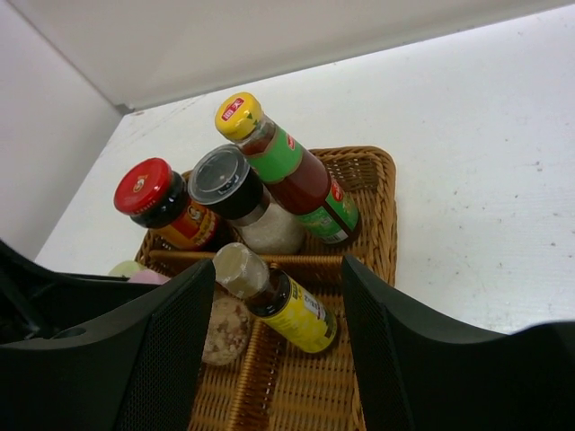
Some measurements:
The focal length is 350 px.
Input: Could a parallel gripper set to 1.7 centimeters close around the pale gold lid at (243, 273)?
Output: No.
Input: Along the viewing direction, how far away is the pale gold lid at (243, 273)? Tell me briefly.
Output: In camera coordinates, the pale gold lid at (243, 273) has a depth of 21.1 centimeters.
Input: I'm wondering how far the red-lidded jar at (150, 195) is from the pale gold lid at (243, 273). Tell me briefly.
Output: Straight-line distance, the pale gold lid at (243, 273) to the red-lidded jar at (150, 195): 16.4 centimeters.
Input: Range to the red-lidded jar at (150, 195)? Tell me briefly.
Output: The estimated depth of the red-lidded jar at (150, 195) from the camera is 32.8 centimeters.
